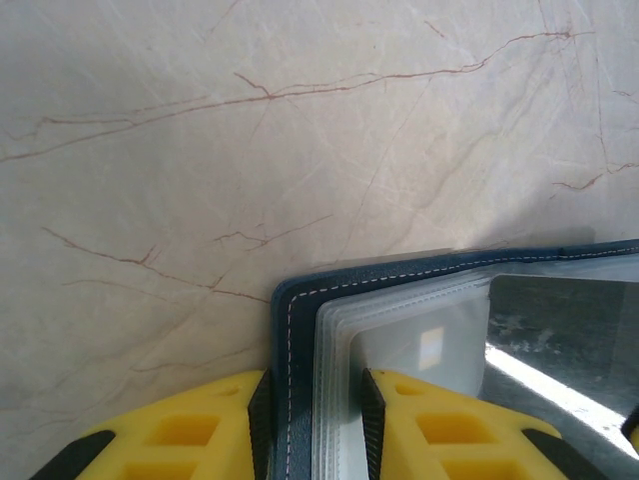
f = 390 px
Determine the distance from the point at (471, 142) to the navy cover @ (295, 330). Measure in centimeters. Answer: 6.9 centimeters
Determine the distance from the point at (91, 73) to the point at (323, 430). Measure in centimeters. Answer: 8.7 centimeters
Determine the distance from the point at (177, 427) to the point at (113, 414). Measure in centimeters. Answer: 1.7 centimeters
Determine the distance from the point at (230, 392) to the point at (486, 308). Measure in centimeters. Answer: 7.6 centimeters
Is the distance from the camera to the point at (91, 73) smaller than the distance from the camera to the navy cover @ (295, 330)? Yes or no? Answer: yes
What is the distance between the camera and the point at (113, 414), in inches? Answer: 3.0 inches
